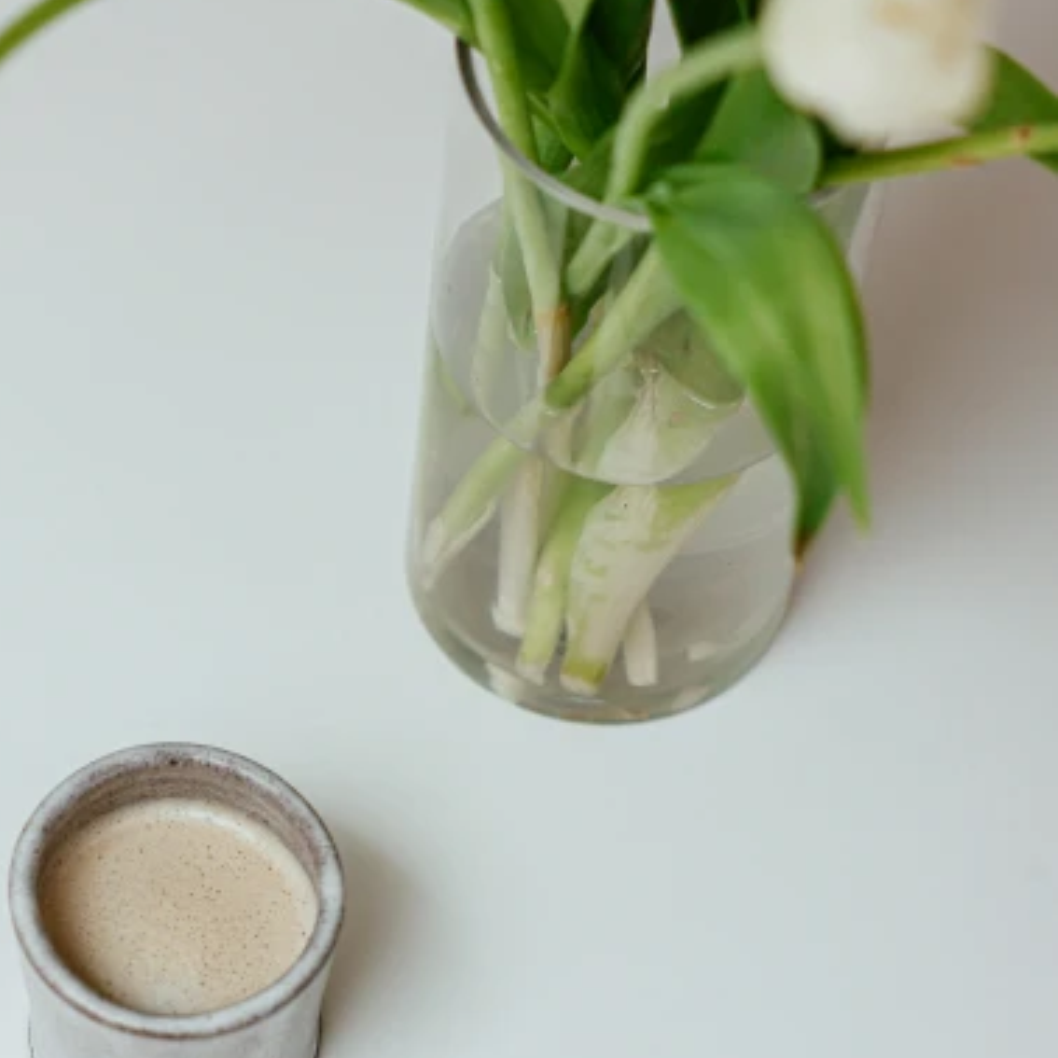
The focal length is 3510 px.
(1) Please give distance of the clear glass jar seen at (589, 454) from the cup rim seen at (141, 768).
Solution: 4.8 inches
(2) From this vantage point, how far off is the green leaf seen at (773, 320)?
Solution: 26.2 inches
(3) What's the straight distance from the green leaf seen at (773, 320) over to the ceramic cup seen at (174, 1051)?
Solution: 8.2 inches
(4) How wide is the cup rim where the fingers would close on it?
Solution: 2.9 inches
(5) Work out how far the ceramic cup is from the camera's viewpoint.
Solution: 30.1 inches
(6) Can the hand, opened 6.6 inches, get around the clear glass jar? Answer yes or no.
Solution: yes
